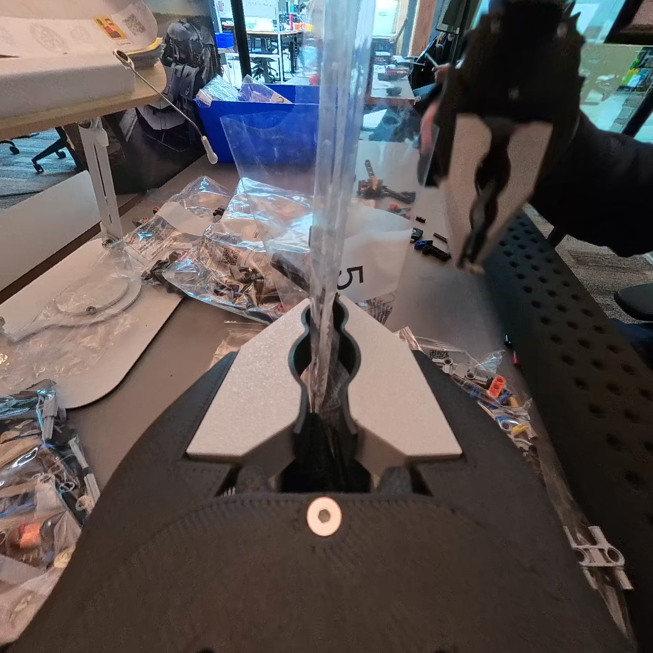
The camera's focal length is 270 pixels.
(1) How much extra depth does the surface at (25, 225) have over the surface at (631, 416) in inches? Leave out the unit.
Solution: 7.4
(2) In this photo, does the surface at (488, 208) lie less than 5 inches from the point the shot was taken from? Return a boolean.
Solution: False
(3) the depth at the surface at (544, 135) in inches? Leave out the unit.
Solution: 7.3
(4) Distance of the surface at (92, 421) from the lens in inches? Leave out the unit.
Solution: 7.9
(5) Is it the case that the surface at (30, 127) is closer to the camera than the surface at (633, 190)? Return a boolean.
Solution: True
(6) Now find how far the surface at (544, 135) is from the surface at (633, 190). In inches, please. Leave out the unit.
Solution: 8.9
(7) Estimate the true distance between the surface at (488, 208) and the surface at (92, 421). In inches, please. Leave out the unit.
Solution: 13.0
